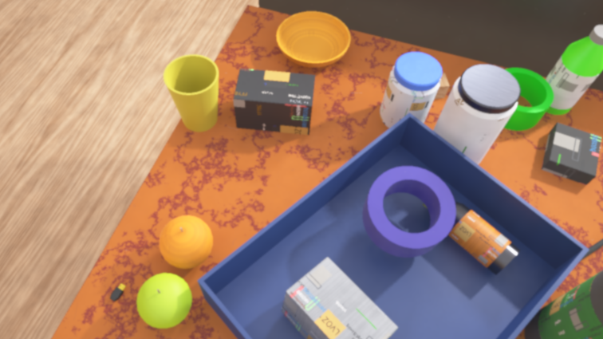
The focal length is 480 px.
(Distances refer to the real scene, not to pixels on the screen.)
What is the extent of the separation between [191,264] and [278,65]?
0.421 meters

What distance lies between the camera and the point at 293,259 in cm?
67.5

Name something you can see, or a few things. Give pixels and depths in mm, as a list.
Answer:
- bottle (578, 68): 762 mm
- jar (411, 88): 720 mm
- box (336, 318): 562 mm

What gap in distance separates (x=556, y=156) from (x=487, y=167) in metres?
0.101

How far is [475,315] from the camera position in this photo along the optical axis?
646 millimetres

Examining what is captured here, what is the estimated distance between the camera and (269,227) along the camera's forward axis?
0.621 m

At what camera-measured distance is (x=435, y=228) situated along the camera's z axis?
0.624 metres

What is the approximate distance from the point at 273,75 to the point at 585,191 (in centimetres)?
52.2

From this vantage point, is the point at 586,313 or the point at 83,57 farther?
the point at 83,57

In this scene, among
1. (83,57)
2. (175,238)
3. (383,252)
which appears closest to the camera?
(175,238)

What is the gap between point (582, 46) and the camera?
75.3 cm

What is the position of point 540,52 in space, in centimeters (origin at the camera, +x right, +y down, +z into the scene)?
(46.4, -22.8, 95.5)

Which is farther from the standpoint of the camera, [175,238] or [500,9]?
[500,9]

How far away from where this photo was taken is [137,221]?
27.51 inches

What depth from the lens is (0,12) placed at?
77.39 inches

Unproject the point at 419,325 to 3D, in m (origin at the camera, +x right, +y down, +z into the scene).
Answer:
(0.155, 0.206, 0.635)

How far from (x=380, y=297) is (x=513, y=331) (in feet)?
0.540

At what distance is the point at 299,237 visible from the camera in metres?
0.695
